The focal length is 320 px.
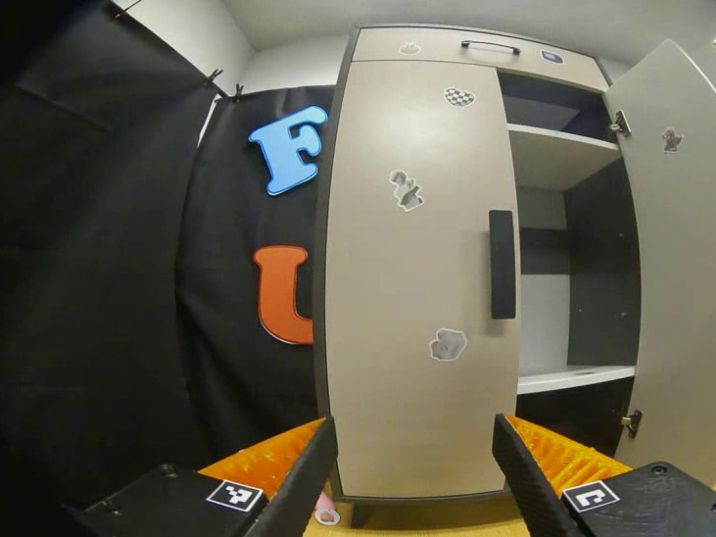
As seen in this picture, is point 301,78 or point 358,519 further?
point 301,78

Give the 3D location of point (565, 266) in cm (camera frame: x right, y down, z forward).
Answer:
(42.4, -1.1, 54.4)

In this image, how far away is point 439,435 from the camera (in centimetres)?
33.0

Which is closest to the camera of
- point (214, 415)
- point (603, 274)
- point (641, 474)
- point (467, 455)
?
point (641, 474)

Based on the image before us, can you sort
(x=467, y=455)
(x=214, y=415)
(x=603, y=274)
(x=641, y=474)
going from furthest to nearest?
(x=214, y=415), (x=603, y=274), (x=467, y=455), (x=641, y=474)

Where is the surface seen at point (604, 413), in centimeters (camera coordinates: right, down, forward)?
(39.8, 27.7, 34.7)

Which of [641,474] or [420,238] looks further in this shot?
[420,238]

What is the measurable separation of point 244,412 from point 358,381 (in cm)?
58.8

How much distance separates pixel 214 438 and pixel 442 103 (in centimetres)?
104.5

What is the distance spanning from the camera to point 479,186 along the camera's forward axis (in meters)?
0.352

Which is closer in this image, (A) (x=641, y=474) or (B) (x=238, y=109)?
(A) (x=641, y=474)

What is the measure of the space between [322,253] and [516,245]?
0.744 ft

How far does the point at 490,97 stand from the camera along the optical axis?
36.5 cm

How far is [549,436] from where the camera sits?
9.5cm

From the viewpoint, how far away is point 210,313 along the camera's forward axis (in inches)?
29.97

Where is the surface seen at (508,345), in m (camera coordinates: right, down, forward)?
(0.176, 0.104, 0.329)

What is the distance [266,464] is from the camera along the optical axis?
9.2 centimetres

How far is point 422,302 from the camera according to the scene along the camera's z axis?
345 millimetres

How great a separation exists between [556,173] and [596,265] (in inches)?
8.22

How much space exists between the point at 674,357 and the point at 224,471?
47.0 centimetres

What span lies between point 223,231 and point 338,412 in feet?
2.069

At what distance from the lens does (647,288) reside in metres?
0.297

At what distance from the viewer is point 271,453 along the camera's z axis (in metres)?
0.102
